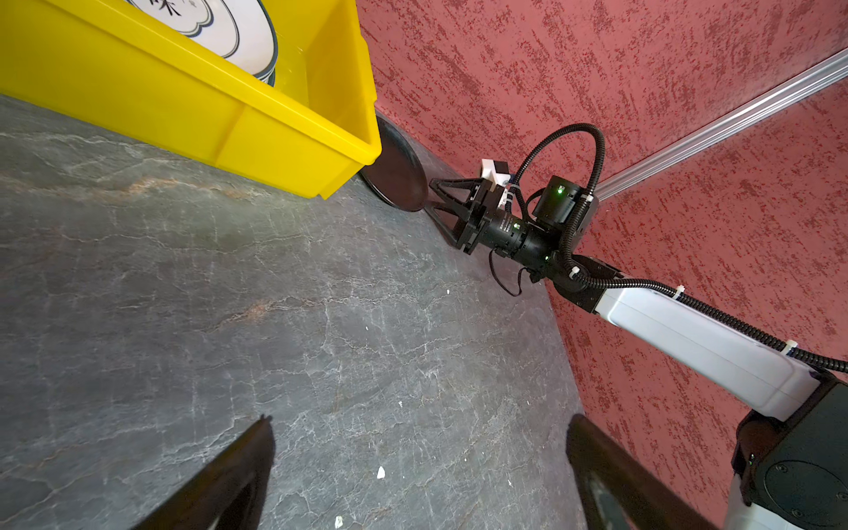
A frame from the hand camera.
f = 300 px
- the black plate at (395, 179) side relative to gripper (left/right): Left
- tool-frame planar fingertip move to the yellow plastic bin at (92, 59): Left: 178 millimetres, then up: 108 millimetres
- fingertip approach distance the black plate: 388 millimetres
